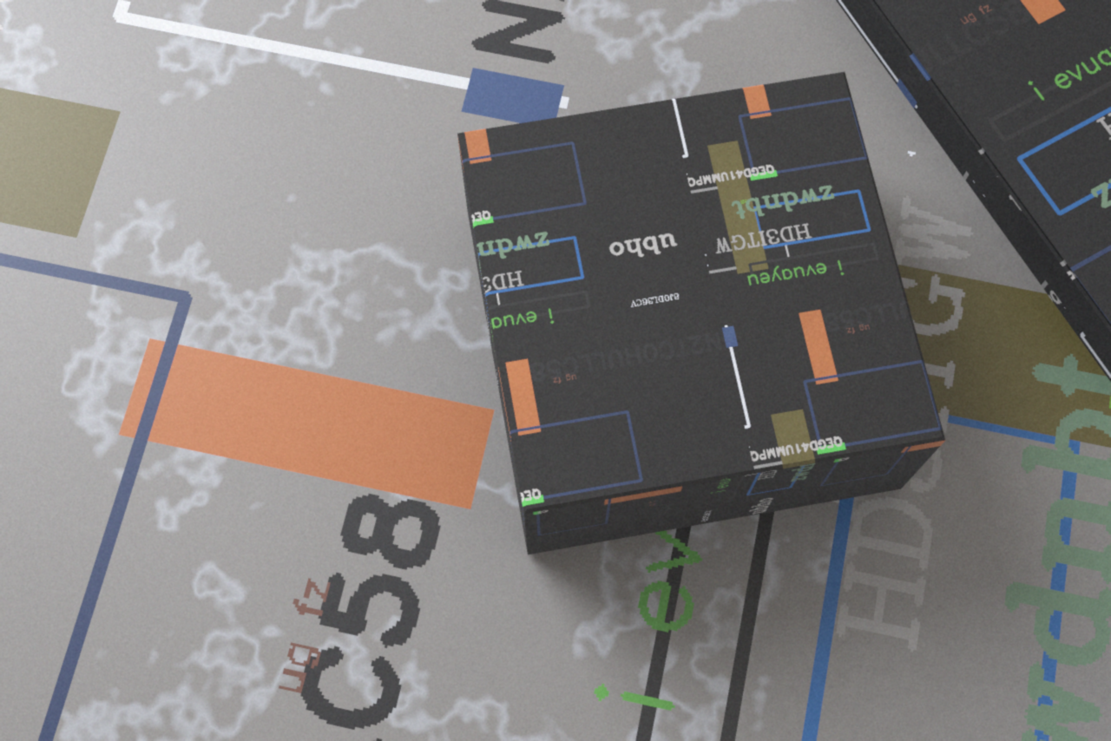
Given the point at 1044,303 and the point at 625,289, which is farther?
the point at 1044,303

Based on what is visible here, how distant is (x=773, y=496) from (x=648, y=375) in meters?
0.049

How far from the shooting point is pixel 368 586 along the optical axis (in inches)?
15.04

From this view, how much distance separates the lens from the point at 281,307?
1.334 feet

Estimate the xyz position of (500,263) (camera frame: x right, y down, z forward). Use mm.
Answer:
(-13, -26, 359)

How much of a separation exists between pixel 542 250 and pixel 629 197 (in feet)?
0.084

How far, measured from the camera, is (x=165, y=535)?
0.386 metres

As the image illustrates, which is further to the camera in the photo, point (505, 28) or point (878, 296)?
point (505, 28)

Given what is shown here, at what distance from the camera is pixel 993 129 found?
405 millimetres

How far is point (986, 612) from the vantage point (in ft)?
1.247

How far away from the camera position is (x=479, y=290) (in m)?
0.408

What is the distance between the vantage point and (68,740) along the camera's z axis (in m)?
0.370

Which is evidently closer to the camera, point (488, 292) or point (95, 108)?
point (488, 292)

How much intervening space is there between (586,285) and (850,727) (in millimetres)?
129

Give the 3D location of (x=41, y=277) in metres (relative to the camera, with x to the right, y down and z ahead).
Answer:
(-0.142, -0.026, 0.409)

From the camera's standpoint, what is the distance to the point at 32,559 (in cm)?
38.4

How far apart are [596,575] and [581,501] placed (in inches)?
1.93
